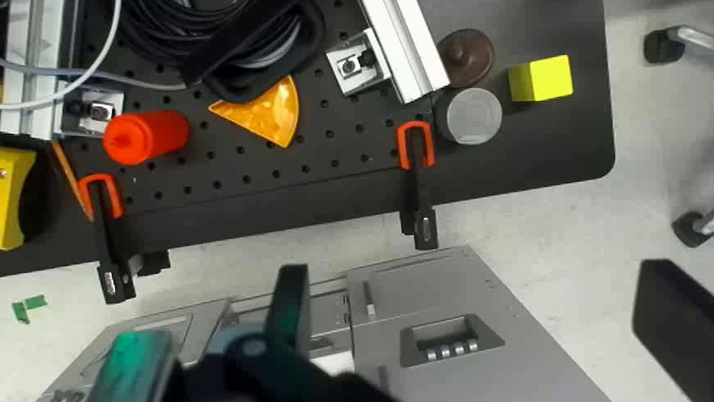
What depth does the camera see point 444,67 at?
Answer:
49.4 centimeters
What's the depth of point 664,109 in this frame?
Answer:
125.2 centimeters
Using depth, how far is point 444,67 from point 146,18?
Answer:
23.5 centimeters
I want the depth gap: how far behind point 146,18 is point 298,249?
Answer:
81.0 centimeters
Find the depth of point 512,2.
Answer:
49.9 centimeters
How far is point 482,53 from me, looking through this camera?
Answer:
48.8 centimeters
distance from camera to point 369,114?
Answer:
50.6 centimeters
